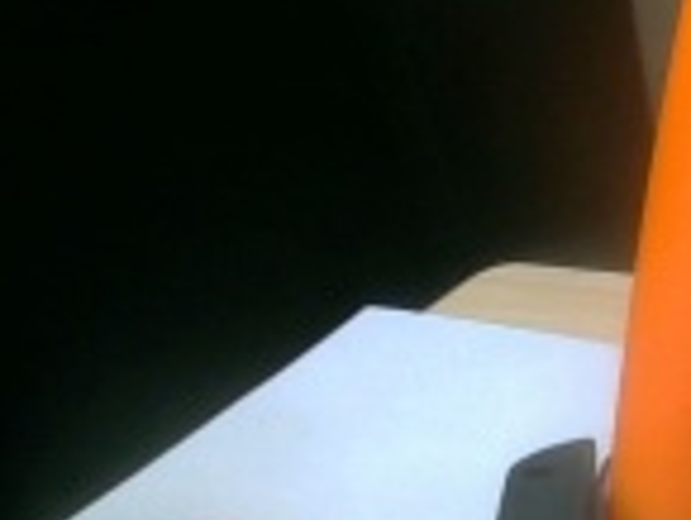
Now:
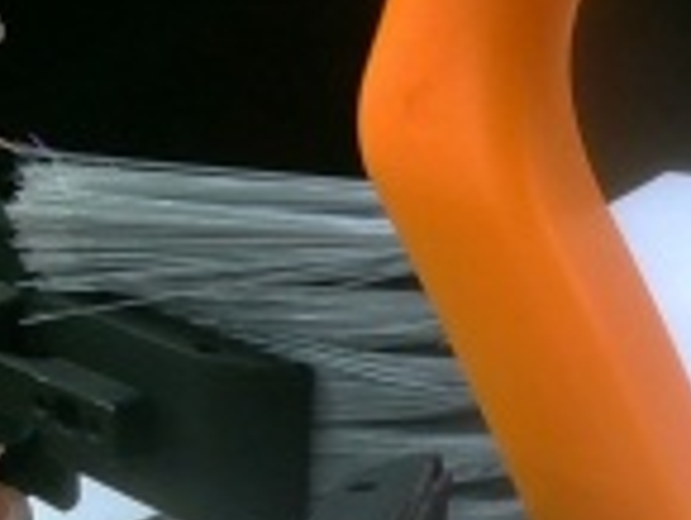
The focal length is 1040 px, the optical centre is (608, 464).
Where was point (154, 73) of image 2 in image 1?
out of view
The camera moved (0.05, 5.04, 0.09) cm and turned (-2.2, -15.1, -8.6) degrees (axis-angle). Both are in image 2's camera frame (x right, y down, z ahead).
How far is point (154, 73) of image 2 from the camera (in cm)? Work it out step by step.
Same point in image 1: out of view, so can't triangulate
Estimated depth ≈ 74.0 cm
